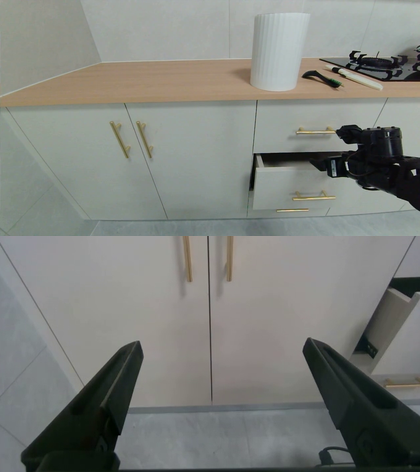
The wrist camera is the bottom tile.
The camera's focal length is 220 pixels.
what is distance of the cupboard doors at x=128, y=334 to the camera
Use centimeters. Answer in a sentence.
From the viewpoint of this photo, the cupboard doors at x=128, y=334 is 52.2 centimetres away.

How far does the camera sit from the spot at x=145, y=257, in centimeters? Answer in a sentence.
The distance between the lens and the spot at x=145, y=257 is 41.2 centimetres.

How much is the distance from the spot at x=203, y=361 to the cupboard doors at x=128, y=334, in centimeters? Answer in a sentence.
The 3D distance between the spot at x=203, y=361 and the cupboard doors at x=128, y=334 comes to 20.4 centimetres.

